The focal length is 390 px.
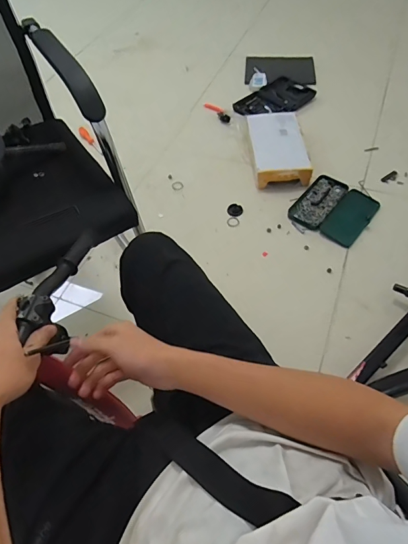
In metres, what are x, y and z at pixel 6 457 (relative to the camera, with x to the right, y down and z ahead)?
(-0.214, 0.201, 0.420)

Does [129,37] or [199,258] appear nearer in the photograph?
[199,258]

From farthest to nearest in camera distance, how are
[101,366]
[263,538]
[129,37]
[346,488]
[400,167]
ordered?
[129,37] → [400,167] → [101,366] → [346,488] → [263,538]

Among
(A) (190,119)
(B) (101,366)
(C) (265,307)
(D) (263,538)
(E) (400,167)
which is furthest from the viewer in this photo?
(A) (190,119)

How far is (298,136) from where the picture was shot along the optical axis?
1459 mm

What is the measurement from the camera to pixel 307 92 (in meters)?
1.688

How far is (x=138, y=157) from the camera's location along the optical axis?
1558 mm

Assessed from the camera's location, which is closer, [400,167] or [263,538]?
[263,538]

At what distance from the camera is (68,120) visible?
1046 millimetres

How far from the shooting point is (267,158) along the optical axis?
1.482 meters

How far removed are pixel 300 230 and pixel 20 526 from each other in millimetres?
1120

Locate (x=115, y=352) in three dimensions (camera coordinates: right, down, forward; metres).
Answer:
(-0.099, 0.091, 0.435)

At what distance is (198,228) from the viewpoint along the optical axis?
1.353 meters

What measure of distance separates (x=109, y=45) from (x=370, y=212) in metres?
1.707

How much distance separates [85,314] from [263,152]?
893 millimetres

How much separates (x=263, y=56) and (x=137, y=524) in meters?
1.970

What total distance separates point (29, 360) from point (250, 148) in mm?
1320

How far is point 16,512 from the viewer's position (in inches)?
16.16

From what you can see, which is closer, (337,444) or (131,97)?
(337,444)

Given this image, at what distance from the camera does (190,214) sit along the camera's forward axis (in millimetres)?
1392

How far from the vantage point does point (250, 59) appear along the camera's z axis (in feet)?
6.150

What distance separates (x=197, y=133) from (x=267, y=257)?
2.257 ft

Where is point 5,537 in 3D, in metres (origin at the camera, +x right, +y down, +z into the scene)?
(-0.147, 0.197, 0.287)
